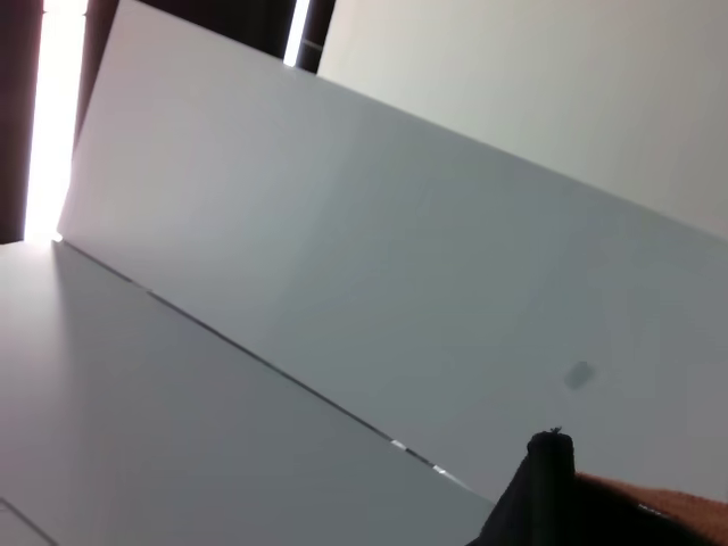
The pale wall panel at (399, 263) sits 31 in from the camera.
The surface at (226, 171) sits 34 in from the camera.
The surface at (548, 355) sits 29 in from the camera.
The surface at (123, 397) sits 29 in from the camera.
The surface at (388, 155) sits 31 in from the camera.
